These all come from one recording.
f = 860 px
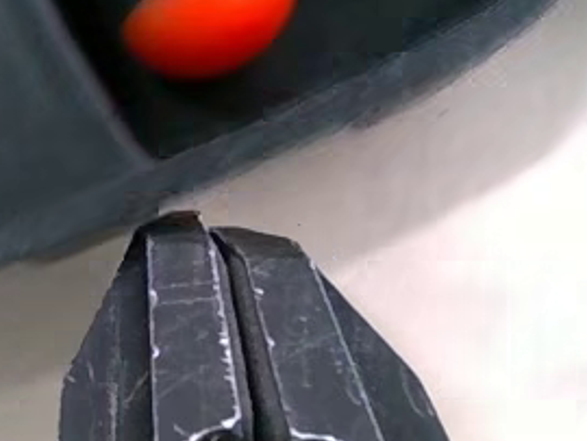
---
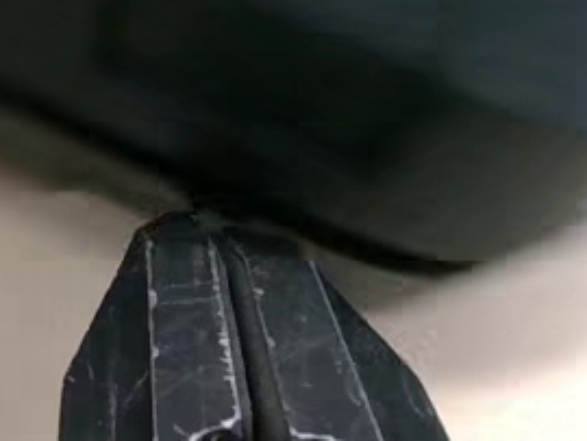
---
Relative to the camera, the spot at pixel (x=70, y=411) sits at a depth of 6.2 centimeters.
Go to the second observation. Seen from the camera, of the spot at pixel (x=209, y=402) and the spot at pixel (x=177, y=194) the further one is the spot at pixel (x=177, y=194).
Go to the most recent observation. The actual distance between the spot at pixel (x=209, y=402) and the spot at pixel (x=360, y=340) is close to 1.5 centimeters.
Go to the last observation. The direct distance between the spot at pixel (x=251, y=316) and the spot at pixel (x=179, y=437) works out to 1.4 centimeters.
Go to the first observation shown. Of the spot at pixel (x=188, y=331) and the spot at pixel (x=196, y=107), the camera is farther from the spot at pixel (x=196, y=107).
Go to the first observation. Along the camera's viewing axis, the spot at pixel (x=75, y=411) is 7.0 centimeters out.
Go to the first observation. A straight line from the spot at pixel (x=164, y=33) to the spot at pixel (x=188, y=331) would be 4.7 centimeters long.
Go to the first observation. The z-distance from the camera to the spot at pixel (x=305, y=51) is 12.1 centimeters.
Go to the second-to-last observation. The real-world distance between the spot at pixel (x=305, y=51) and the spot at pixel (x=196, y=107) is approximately 1.7 centimeters.
